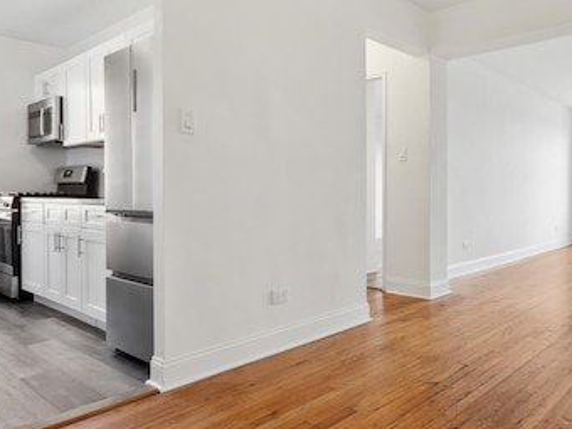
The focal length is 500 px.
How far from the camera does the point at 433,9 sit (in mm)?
4298

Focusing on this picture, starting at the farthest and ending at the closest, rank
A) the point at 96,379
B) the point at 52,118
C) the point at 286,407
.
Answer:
the point at 52,118
the point at 96,379
the point at 286,407

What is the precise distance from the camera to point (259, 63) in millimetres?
3025

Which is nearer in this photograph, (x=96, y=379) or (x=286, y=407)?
(x=286, y=407)

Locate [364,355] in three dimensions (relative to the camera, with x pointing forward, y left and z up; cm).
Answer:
(302, -49, -86)

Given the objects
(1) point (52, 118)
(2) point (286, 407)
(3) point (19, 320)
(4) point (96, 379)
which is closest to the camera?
(2) point (286, 407)

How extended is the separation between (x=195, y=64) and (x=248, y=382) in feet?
5.62

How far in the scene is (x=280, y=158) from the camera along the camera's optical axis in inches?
125

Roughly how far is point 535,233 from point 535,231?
0.09 feet

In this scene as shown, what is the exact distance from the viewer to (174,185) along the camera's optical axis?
2666 millimetres

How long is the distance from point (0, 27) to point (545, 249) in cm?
813

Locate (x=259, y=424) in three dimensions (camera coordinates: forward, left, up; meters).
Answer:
(2.20, 0.10, -0.90)

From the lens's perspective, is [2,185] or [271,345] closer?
[271,345]

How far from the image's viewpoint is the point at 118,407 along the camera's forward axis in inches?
97.1

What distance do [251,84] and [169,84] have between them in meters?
0.54

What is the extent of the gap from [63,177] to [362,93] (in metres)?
3.53

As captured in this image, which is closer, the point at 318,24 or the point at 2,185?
the point at 318,24

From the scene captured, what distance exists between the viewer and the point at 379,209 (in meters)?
6.40

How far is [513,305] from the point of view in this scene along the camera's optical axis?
13.7ft

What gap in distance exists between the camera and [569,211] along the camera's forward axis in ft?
29.8

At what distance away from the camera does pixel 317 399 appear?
2431 mm

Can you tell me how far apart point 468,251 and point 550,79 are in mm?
3040

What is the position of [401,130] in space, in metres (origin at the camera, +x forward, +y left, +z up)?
(4.61, -1.12, 0.81)
